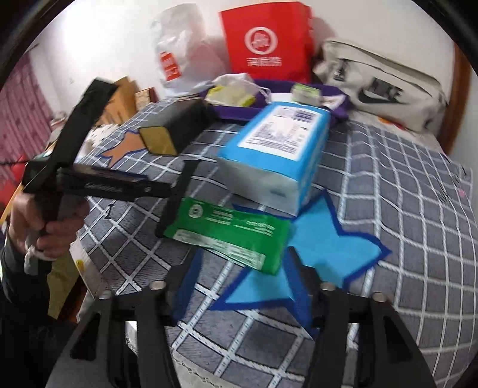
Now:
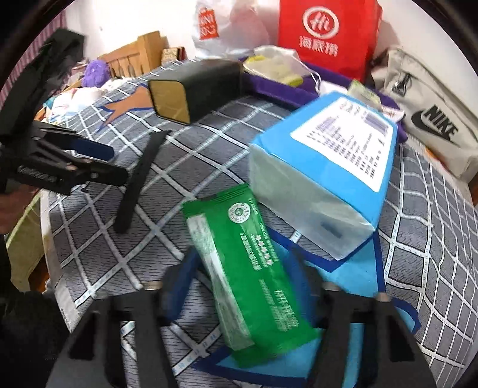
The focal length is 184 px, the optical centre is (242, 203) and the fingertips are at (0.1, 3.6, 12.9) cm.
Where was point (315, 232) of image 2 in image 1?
[273, 200]
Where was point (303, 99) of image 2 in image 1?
[254, 114]
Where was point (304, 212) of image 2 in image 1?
[260, 189]
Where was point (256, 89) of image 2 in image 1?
[219, 116]
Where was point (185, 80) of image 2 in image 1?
[166, 123]
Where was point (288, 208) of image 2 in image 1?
[251, 191]
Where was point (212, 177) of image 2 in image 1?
[200, 186]
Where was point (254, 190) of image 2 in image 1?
[228, 187]
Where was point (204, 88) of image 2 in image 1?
[182, 125]
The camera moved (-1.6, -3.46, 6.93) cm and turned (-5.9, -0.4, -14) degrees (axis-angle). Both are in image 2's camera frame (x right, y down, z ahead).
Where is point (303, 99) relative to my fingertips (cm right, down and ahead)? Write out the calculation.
Match in image 1: (254, 114)
Lens distortion: too large to triangulate
Estimated depth ≈ 20.7 cm
Right of the camera ≈ 8.0 cm
Down from the camera ≈ -13.7 cm
Offset = (right, down, depth) - fingertips = (8.0, -13.7, 20.7) - (0.1, 3.6, 12.9) = (7.9, -17.3, 7.8) cm
Between the fingers? no
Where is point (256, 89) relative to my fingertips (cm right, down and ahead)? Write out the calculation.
Match in image 1: (219, 116)
Lens distortion: too large to triangulate
Estimated depth ≈ 23.9 cm
Right of the camera ≈ 2.0 cm
Down from the camera ≈ -17.2 cm
Offset = (right, down, depth) - fingertips = (2.0, -17.2, 23.9) - (0.1, 3.6, 12.9) = (1.9, -20.8, 11.0) cm
Between the fingers? no
